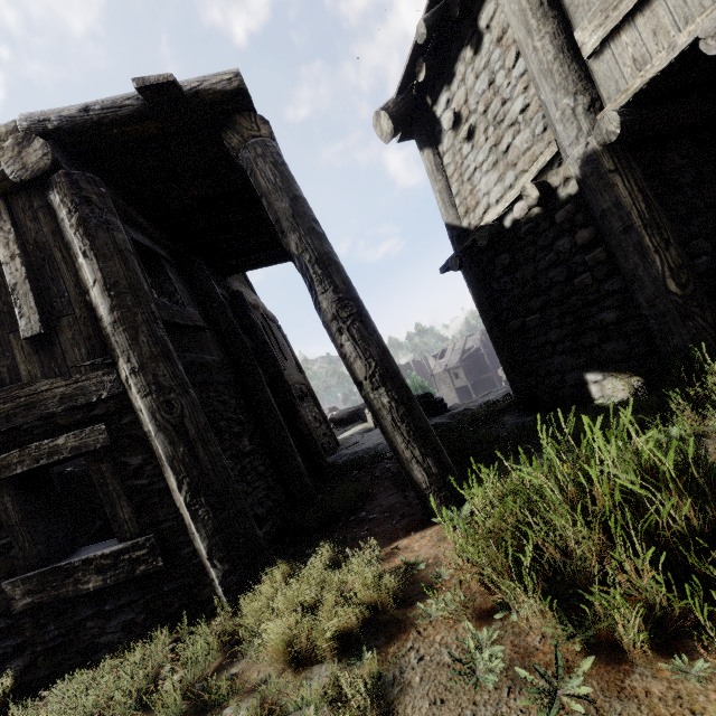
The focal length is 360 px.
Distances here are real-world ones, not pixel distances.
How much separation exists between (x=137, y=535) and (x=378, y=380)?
8.74ft

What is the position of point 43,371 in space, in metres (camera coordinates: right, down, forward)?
(-3.14, 0.14, 3.57)

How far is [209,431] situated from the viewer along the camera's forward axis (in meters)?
3.58

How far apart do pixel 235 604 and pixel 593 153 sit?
5.76 metres

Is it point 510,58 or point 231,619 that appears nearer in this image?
point 231,619

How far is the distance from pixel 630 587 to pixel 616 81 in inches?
184

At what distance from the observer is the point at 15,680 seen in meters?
3.12

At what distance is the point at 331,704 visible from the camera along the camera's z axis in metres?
1.75

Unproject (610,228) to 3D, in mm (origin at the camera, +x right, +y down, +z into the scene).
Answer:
(2783, -1425, 3949)

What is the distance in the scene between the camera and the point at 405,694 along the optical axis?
1.64 meters

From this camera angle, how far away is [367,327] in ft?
11.1

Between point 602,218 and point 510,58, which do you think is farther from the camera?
point 510,58

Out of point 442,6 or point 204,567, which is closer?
point 204,567

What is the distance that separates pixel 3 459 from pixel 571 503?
4.76 meters

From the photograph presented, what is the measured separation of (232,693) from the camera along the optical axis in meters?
2.11

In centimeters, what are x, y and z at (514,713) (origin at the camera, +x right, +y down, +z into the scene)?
(60, 135, 137)

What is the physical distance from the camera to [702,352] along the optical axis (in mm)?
3459

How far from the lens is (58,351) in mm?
3586

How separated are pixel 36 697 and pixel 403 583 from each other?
10.9 feet

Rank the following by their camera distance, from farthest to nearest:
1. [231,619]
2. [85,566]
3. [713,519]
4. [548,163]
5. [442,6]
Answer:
1. [442,6]
2. [548,163]
3. [85,566]
4. [231,619]
5. [713,519]

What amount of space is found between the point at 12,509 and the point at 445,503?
406 centimetres

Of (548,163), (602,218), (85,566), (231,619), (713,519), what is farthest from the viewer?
(548,163)

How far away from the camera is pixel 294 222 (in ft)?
11.7
